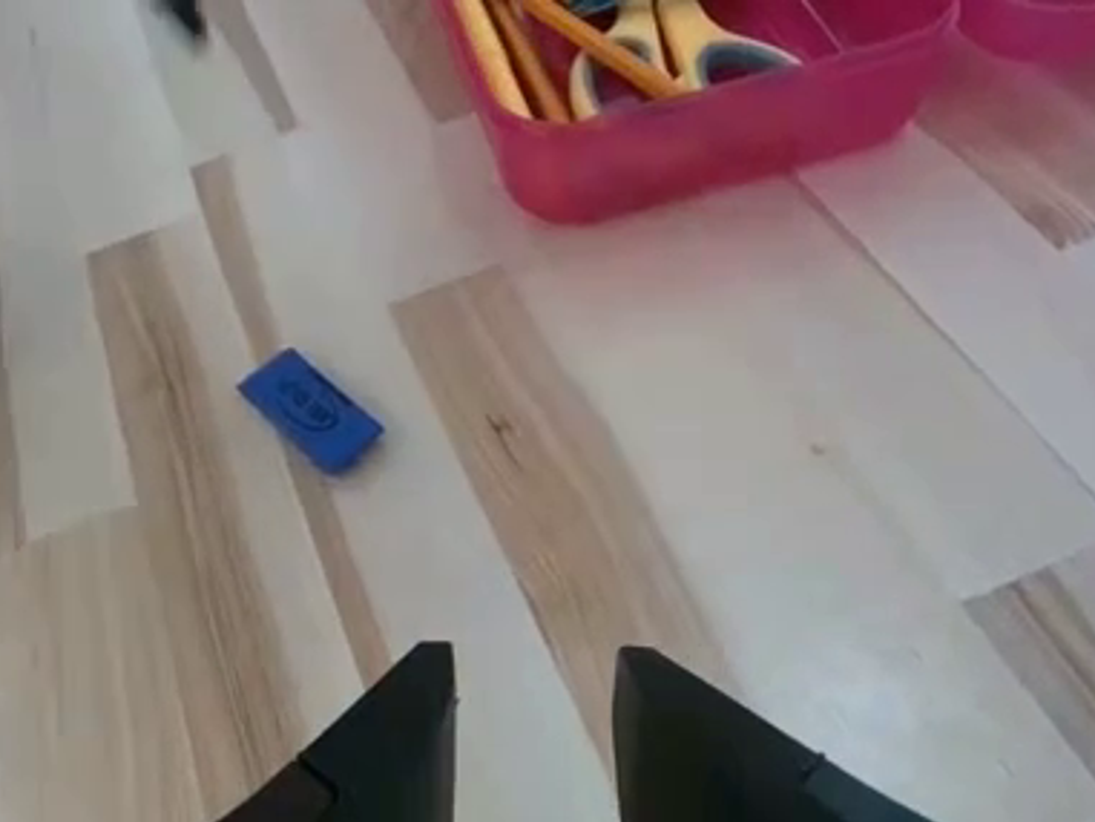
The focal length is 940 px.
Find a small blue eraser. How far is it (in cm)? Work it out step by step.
Location: (314, 409)
Edges: (286, 437), (335, 384)
Apparent size = √((335 - 286)² + (437 - 384)²) = 72 px
Actual size ≈ 2.1 cm
Distance = focal length · actual size / apparent size = 940 · 2.1 / 72 = 27.4 cm
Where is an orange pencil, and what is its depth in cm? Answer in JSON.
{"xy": [524, 58], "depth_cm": 30.8}
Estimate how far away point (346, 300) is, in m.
0.293
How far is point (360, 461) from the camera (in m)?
0.258
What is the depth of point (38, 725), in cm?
23.1
